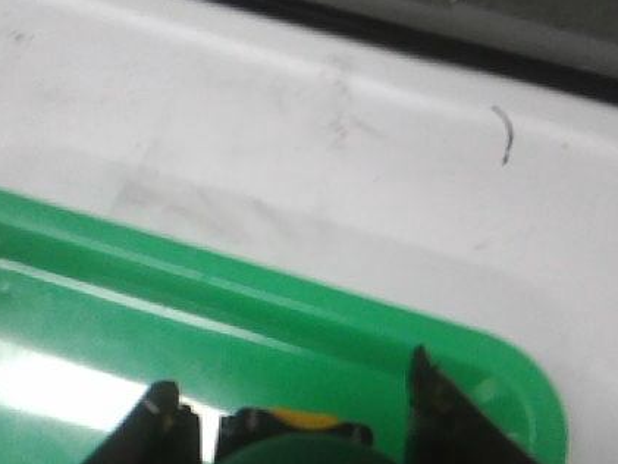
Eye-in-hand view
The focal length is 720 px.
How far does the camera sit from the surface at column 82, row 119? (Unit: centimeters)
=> 31.1
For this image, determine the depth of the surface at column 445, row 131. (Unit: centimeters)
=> 31.6
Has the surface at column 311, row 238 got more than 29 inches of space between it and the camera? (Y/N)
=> N
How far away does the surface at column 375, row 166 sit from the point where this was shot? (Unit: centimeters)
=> 31.0
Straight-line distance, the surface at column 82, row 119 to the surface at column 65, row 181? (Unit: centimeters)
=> 2.9
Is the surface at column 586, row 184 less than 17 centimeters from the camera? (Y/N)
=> N
